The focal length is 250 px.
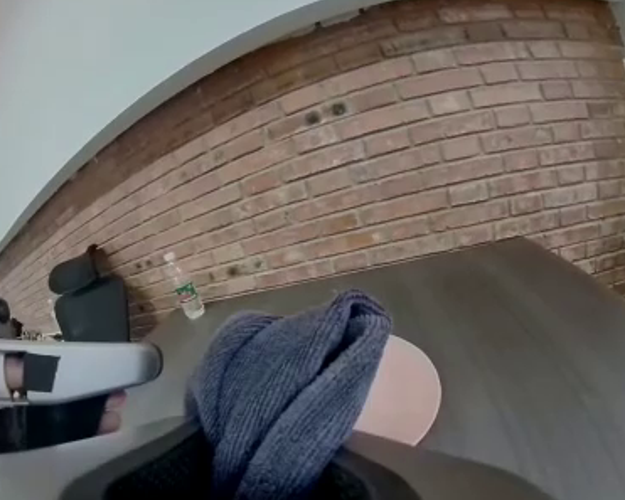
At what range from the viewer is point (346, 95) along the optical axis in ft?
2.126

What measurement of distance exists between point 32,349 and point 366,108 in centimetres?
76.5

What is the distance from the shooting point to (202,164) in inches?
28.51

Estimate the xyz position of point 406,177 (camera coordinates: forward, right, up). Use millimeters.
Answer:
(690, 251, 192)

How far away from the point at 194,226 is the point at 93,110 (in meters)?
0.502

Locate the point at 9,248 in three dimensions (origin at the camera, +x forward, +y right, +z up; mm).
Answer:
(926, -1910, 110)

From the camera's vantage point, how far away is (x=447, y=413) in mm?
270

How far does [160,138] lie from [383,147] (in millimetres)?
662

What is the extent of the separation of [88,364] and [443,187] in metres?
0.790

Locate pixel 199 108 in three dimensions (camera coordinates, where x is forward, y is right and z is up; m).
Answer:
(0.677, -0.310, 0.435)

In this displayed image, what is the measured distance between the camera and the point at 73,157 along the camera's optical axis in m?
0.610

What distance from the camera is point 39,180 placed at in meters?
0.639

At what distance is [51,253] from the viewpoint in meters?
0.892

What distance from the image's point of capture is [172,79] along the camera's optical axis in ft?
1.805

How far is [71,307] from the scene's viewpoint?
30.61 inches

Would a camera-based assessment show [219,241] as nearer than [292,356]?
No

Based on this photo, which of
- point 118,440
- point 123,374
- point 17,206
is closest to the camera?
point 118,440

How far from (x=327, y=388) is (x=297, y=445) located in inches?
0.75

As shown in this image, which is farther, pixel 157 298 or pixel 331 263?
pixel 157 298

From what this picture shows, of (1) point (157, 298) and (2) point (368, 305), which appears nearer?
(2) point (368, 305)

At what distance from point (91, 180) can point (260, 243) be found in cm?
74.1

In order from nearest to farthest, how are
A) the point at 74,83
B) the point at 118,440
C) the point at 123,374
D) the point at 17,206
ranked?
1. the point at 118,440
2. the point at 123,374
3. the point at 74,83
4. the point at 17,206

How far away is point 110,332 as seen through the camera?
2.434 ft
